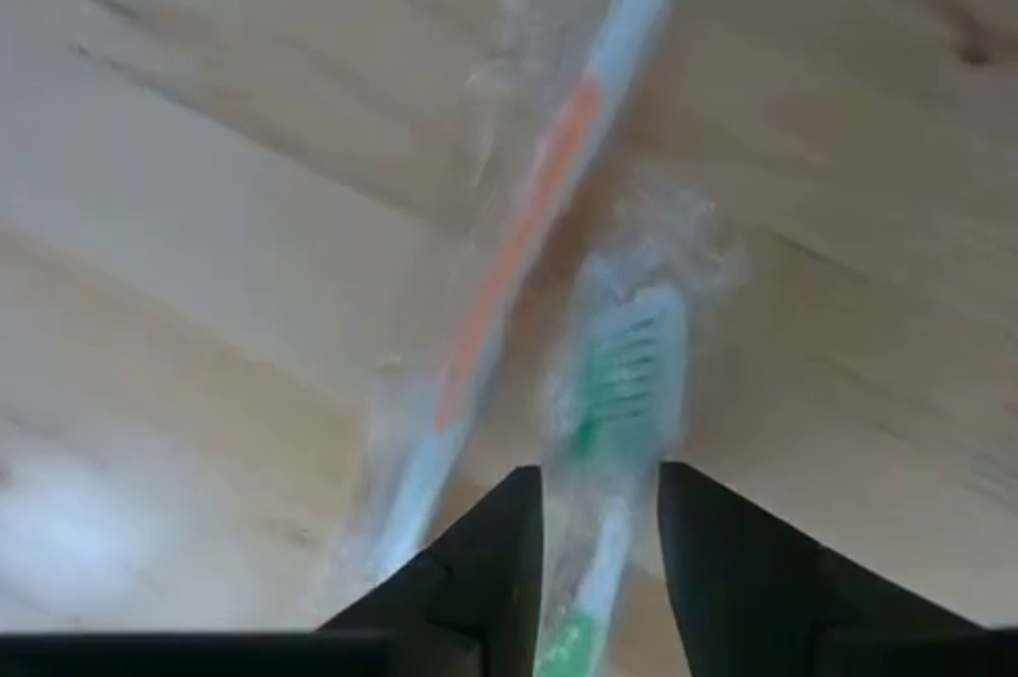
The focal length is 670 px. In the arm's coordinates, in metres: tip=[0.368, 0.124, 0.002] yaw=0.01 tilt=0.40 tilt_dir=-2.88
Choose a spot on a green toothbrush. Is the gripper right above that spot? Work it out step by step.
Green toothbrush: pixel (608, 409)
Going straight down, the gripper lands at: (615, 466)
Offset right in the image ≈ -0.002 m
Offset up in the image ≈ 0.011 m
Image right, in the arm's axes = (cos(yaw), sin(yaw)) = (cos(0.01), sin(0.01)) = (1.000, 0.010)
Image up, in the arm's axes = (-sin(yaw), cos(yaw)) = (-0.010, 1.000)
Move = offset right × image right + offset up × image up = -0.002 × (1.000, 0.010) + 0.011 × (-0.010, 1.000) = (-0.002, 0.011) m
New position = tip + move = (0.368, 0.124) + (-0.002, 0.011) = (0.366, 0.135) m
Length of the move = √((-0.002)² + 0.011²) = 0.011 m
Lined up (within 0.02 m)? 0.011 < 0.02, so yes
